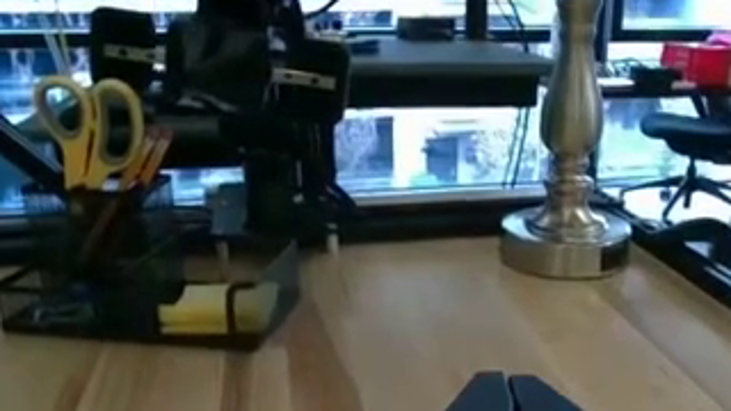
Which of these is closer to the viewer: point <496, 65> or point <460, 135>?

Point <496, 65>.

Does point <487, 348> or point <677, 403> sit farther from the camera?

Point <487, 348>.

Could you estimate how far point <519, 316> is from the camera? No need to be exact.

Approx. 584 millimeters.

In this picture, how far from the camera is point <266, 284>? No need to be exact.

Approx. 561 millimeters.

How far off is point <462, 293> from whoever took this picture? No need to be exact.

Approx. 633 millimeters.

